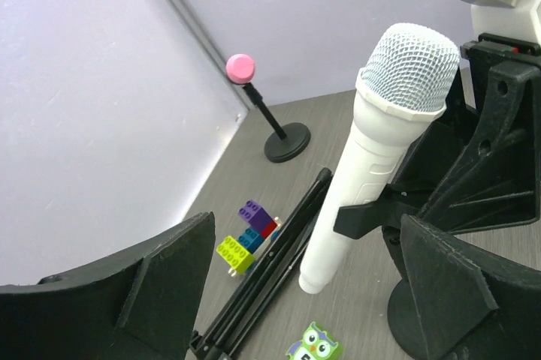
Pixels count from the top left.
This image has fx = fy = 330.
fingers to the white microphone at (406,75) how far
Give it in inches. Return JSON. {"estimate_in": 3.2}
